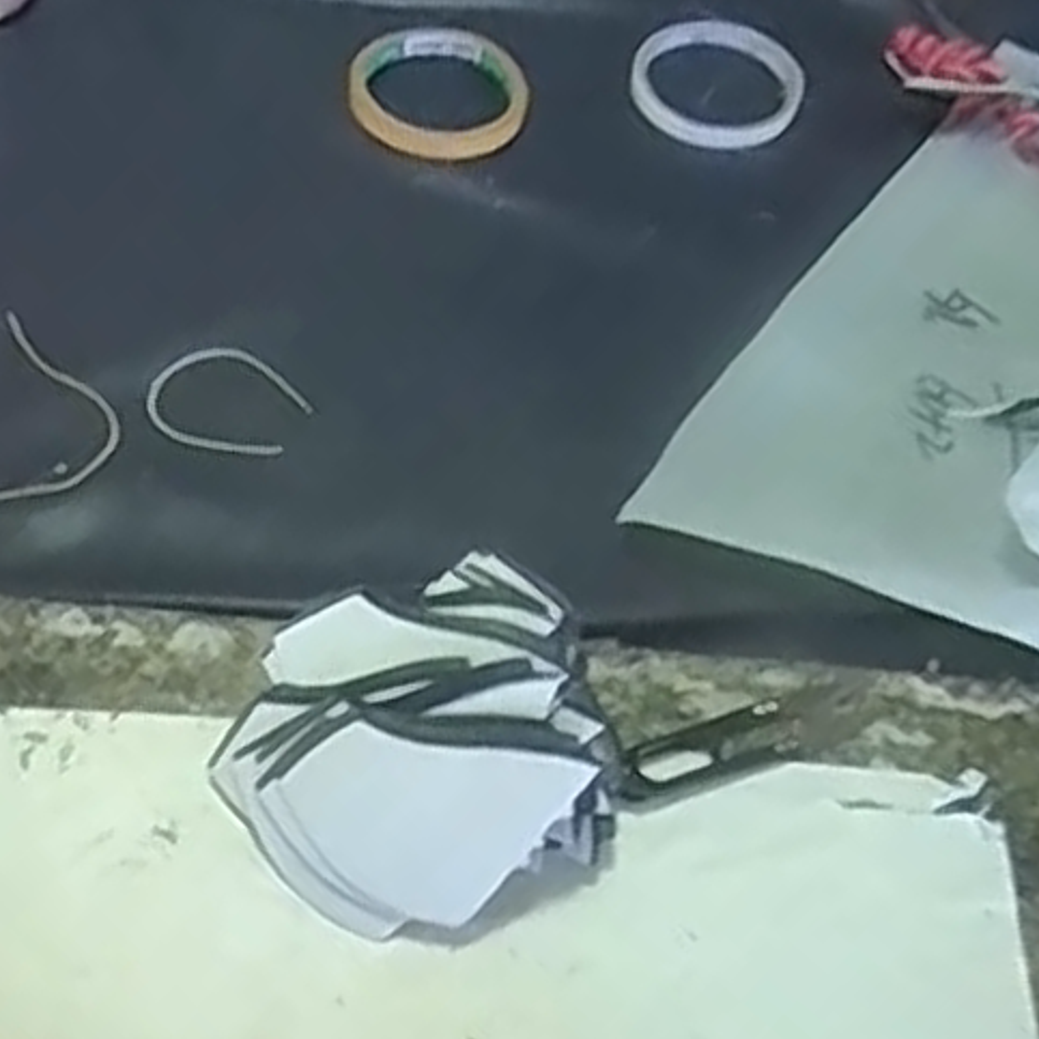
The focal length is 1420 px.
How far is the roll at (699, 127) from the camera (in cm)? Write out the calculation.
Edge pixels: (628, 85), (805, 85)
Actual span ~ 8.8 cm
Span in the image = 805 - 628 = 177 px
Distance = focal length * actual span / span in the image = 1420 * 8.8 / 177 = 70.6 cm
